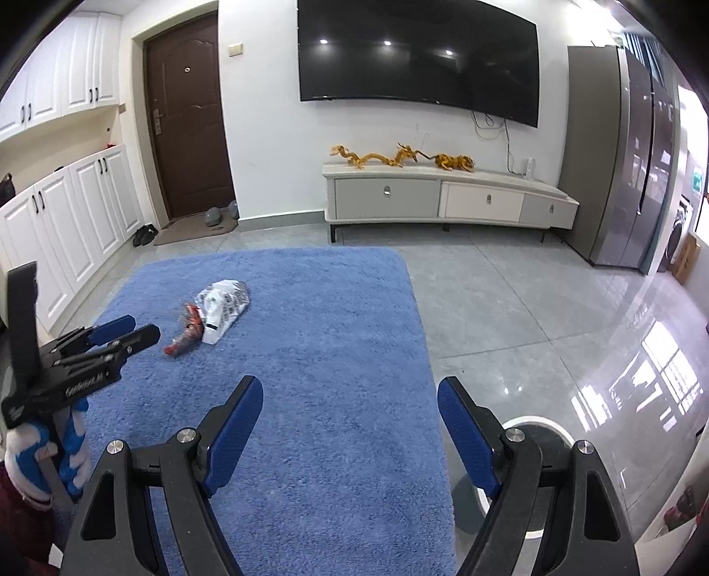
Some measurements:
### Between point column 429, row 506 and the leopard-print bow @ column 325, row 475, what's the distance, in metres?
There isn't a leopard-print bow in this view.

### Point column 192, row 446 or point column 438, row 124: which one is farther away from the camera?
I think point column 438, row 124.

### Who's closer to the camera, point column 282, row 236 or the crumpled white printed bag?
It looks like the crumpled white printed bag is nearer.

